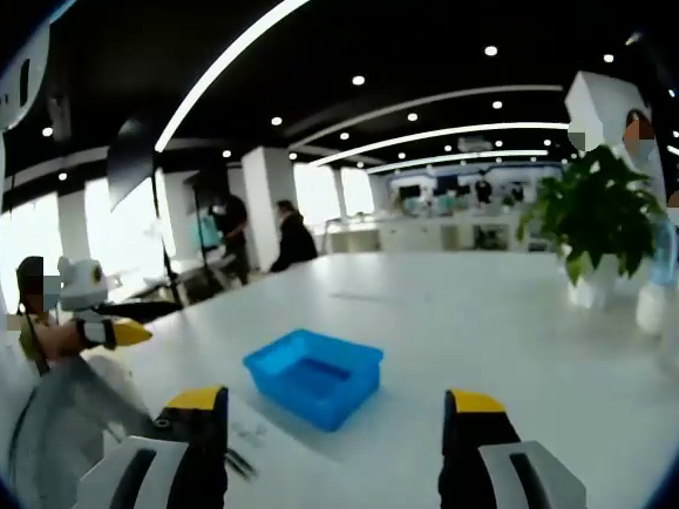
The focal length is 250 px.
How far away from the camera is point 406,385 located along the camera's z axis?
0.296 metres

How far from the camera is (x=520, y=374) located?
24.7 cm

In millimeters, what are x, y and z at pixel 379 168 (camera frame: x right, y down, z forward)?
(850, -1840, 5033)

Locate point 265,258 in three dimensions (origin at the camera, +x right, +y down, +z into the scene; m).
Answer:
(-1.335, 0.068, 4.364)

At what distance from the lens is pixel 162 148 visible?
98.50 inches

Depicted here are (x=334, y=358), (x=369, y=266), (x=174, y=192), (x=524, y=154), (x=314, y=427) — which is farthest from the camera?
(x=524, y=154)

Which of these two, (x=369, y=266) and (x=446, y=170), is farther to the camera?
(x=446, y=170)

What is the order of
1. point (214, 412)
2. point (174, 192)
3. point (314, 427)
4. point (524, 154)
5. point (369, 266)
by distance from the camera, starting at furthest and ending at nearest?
point (524, 154) → point (174, 192) → point (369, 266) → point (314, 427) → point (214, 412)

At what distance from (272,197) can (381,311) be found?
385.5 cm

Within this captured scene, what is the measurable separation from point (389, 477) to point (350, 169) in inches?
203.98

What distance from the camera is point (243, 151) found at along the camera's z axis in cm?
410.1

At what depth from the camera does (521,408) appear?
190 millimetres

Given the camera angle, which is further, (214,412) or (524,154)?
(524,154)

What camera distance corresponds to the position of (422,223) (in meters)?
2.622

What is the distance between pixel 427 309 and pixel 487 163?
5.389 metres

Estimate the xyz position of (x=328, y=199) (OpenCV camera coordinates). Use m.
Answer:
(-0.222, -1.169, 5.239)

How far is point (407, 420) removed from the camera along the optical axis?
0.232 m

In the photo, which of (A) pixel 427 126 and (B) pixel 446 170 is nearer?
(A) pixel 427 126

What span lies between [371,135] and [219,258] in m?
3.807

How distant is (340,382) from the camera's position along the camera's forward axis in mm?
321

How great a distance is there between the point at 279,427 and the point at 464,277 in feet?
2.161

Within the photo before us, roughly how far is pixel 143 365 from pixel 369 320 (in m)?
0.527

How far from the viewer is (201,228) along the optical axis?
5.956 feet
